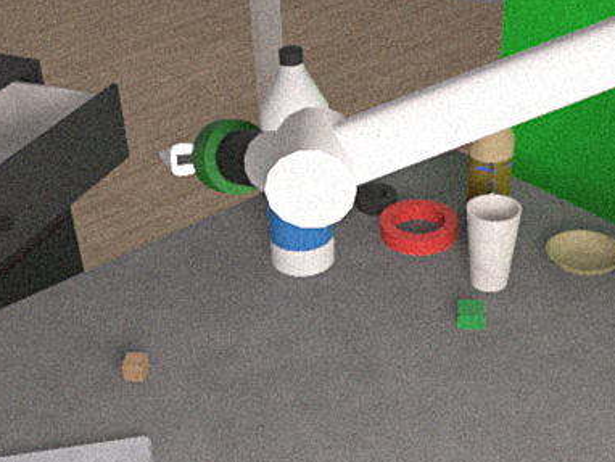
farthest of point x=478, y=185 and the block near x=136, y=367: point x=478, y=185
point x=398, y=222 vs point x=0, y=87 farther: point x=0, y=87
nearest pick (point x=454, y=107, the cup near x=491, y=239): point x=454, y=107
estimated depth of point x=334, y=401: 116 centimeters
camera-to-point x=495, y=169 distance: 138 centimeters
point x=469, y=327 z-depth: 126 centimeters
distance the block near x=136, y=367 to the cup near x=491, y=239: 47 centimeters
